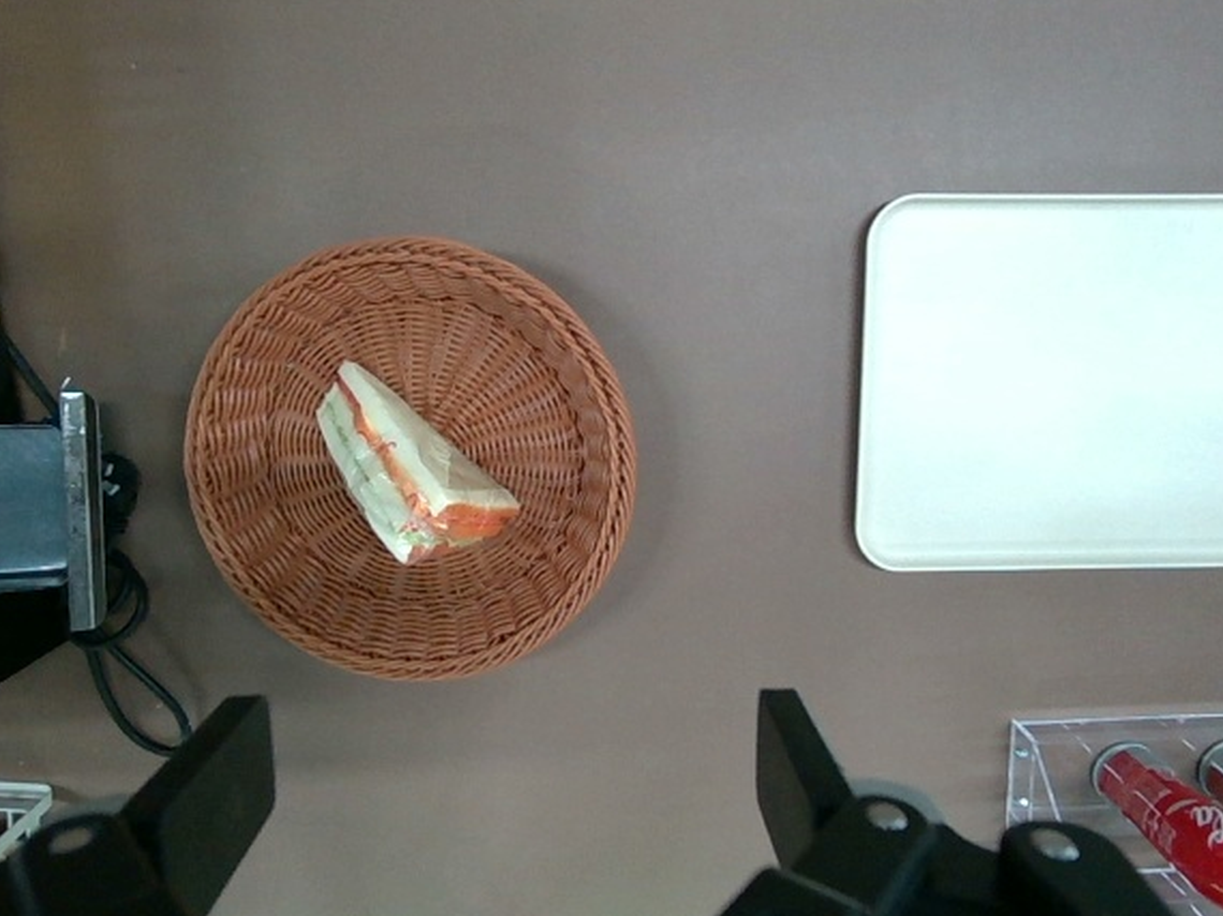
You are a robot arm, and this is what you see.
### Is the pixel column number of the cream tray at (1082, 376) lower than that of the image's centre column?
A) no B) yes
A) no

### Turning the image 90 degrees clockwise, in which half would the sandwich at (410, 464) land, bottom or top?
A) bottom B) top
B) top

